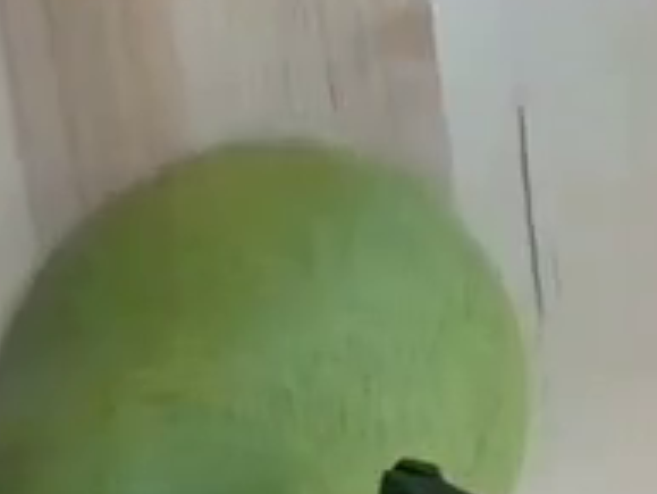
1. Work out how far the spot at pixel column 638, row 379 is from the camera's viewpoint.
Estimated at 8 inches.
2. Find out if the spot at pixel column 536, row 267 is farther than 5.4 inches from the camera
Yes
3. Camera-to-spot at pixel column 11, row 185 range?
It's 8 inches away.
